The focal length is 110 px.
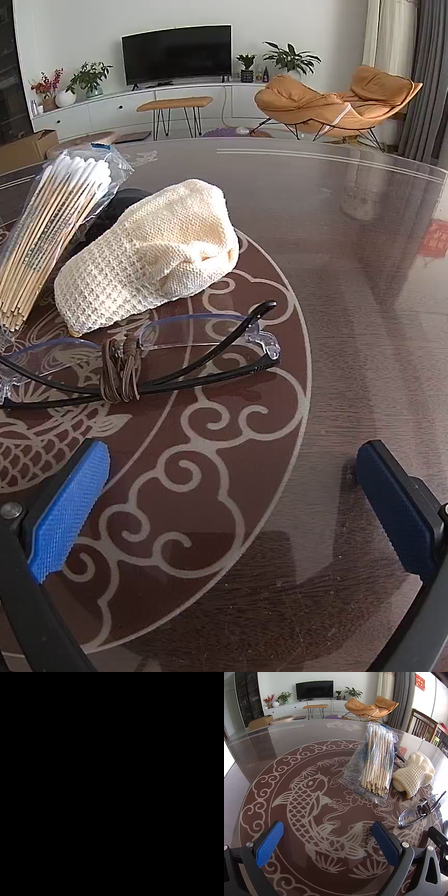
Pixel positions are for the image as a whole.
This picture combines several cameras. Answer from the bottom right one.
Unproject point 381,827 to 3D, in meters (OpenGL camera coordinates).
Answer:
(0.045, -0.042, -0.092)

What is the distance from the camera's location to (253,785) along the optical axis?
0.460 feet

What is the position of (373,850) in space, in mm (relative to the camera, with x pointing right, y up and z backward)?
(43, -72, -96)

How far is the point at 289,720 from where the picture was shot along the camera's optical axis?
187.3 cm

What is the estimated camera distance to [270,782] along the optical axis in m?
0.146

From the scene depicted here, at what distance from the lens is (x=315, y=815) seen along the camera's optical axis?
4.68 inches

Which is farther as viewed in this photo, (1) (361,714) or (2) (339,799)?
(1) (361,714)

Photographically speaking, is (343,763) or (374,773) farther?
(343,763)

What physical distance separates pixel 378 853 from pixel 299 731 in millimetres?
330

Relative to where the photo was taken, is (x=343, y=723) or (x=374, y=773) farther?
(x=343, y=723)

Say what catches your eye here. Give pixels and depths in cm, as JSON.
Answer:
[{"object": "table", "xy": [264, 768], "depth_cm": 16.7}]

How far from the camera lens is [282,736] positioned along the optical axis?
0.835ft

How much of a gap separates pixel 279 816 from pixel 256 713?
10.797ft

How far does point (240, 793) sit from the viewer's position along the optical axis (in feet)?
0.418

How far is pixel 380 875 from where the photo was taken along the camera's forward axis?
0.076m

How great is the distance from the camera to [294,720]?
6.250 ft

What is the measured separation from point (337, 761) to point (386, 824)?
0.423 feet

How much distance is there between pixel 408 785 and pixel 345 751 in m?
0.134
